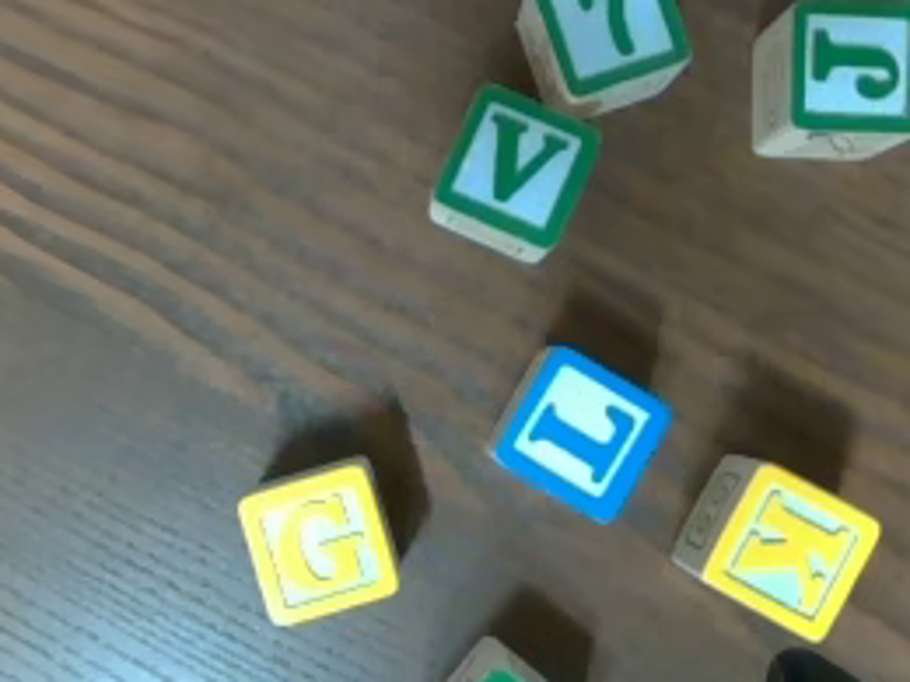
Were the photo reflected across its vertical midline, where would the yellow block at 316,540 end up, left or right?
Right

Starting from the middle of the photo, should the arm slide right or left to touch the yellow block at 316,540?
Left

